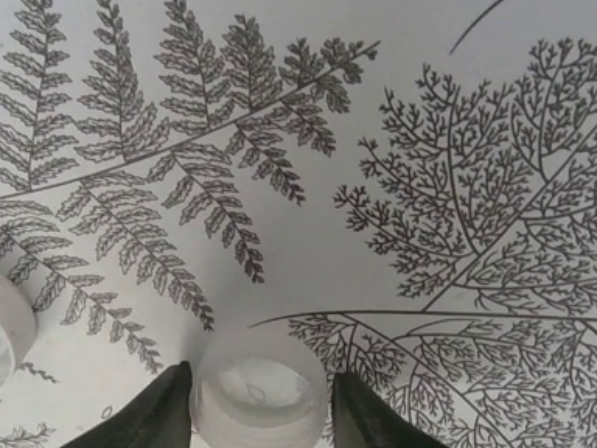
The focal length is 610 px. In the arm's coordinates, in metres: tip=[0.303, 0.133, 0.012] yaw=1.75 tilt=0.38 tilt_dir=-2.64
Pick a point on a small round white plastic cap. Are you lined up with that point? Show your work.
Small round white plastic cap: at (260, 386)
Spot straight below the gripper: (261, 380)
Offset right in the picture ≈ 0.000 m
Offset up in the picture ≈ -0.002 m
Picture right, in the arm's axes = (cos(yaw), sin(yaw)) = (cos(1.75), sin(1.75)) = (-0.178, 0.984)
Picture up, in the arm's axes = (-sin(yaw), cos(yaw)) = (-0.984, -0.178)
Move = offset right × picture right + offset up × picture up = 0.000 × (-0.178, 0.984) + (-0.002) × (-0.984, -0.178) = (0.002, 0.000) m
Target = tip + move = (0.303, 0.133) + (0.002, 0.000) = (0.305, 0.133) m
Distance to move = √(0.002² + 0.000²) = 0.002 m
Lined up (within 0.02 m)? 0.002 < 0.02, so yes
